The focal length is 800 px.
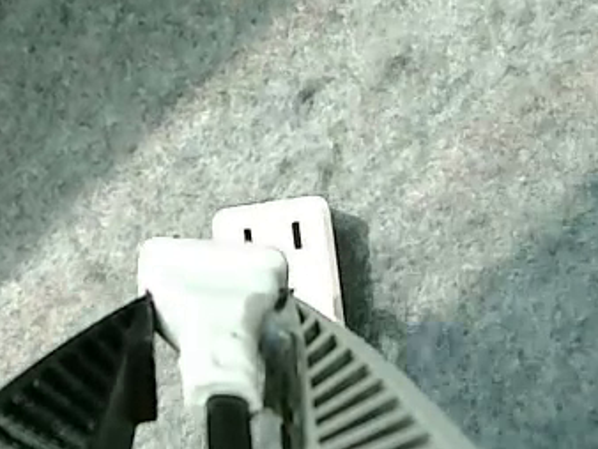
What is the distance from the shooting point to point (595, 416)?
0.696ft

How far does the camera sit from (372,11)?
227 millimetres

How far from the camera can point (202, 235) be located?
0.220 metres

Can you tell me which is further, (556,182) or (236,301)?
(556,182)

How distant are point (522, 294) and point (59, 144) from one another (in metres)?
0.133

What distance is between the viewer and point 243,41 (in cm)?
22.7

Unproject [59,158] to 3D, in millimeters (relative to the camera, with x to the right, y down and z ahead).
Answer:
(-69, -19, 224)

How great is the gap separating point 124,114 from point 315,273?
71mm

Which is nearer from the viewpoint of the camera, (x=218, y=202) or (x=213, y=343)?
(x=213, y=343)

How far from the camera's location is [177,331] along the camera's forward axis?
4.98 inches

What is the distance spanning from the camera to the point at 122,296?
21.8 cm

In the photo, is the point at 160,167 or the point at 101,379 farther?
the point at 160,167

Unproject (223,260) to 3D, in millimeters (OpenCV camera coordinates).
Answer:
(-13, 6, 137)

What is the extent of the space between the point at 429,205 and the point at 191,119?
7.0 cm

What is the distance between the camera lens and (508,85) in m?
0.224

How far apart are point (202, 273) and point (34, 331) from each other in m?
0.103

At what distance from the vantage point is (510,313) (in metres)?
0.216
